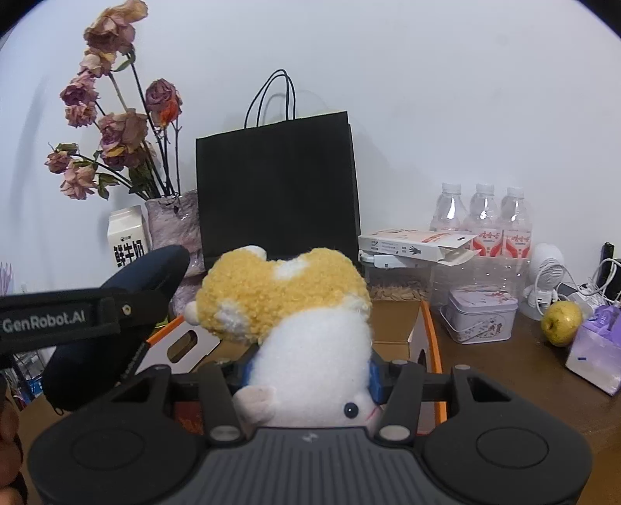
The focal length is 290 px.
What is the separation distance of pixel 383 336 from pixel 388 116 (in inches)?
14.28

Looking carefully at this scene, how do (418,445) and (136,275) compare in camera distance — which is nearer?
(418,445)

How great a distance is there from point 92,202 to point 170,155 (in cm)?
33.3

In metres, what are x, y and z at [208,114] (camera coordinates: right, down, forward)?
(-0.207, -0.334, 0.484)

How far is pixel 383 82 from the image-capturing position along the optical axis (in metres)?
0.401

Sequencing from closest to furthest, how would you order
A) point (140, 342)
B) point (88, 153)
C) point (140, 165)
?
point (140, 342) < point (140, 165) < point (88, 153)

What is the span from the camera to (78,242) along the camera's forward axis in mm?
688

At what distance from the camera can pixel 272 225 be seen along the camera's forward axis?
0.417 meters

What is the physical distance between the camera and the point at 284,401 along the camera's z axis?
3.41 inches

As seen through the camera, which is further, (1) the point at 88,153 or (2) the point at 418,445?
(1) the point at 88,153

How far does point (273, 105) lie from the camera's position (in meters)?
0.457

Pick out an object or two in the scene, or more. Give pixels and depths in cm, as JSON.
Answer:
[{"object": "open cardboard box", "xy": [392, 323], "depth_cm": 39.2}, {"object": "bench", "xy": [505, 373], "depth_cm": 29.9}, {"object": "black paper bag", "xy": [276, 187], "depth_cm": 39.8}, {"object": "yellow-and-white plush toy", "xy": [295, 311], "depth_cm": 12.4}]

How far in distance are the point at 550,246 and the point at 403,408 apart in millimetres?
525

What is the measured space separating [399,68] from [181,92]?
0.442 meters

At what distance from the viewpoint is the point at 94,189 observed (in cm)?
39.4

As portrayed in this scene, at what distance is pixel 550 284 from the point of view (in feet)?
1.263

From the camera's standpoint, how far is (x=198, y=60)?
1.451ft

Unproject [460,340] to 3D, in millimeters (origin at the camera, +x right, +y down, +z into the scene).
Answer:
(218, 88, 376)
